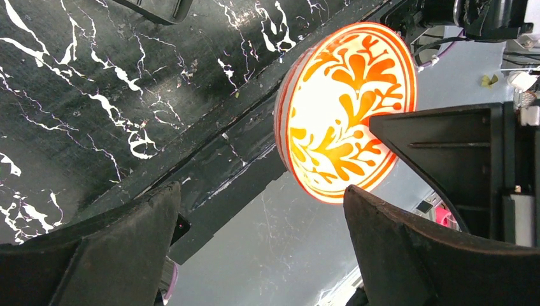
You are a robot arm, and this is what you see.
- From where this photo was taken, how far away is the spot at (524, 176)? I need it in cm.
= 14.5
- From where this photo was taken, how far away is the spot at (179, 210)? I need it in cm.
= 37.6
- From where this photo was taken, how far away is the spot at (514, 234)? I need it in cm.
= 14.3
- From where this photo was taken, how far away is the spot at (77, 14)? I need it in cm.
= 24.5
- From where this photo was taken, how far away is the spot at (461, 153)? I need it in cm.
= 17.3
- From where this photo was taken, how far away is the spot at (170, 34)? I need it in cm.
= 28.8
